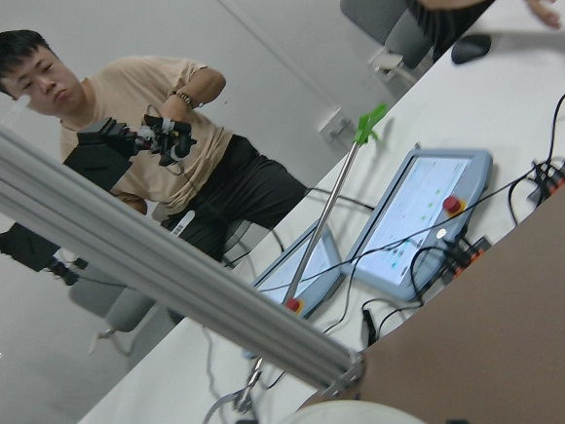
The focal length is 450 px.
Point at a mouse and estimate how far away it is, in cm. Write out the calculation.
Location: (470, 47)
Edges: (451, 54), (491, 40)
Span in pixels = sqrt((491 - 451)^2 + (54 - 40)^2) = 42 px
Actual span ≈ 9.5 cm
Depth = focal length * actual span / span in pixels = 450 * 9.5 / 42 = 101.8 cm
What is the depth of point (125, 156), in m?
1.075
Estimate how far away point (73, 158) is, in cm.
103.4
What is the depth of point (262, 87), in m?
2.331
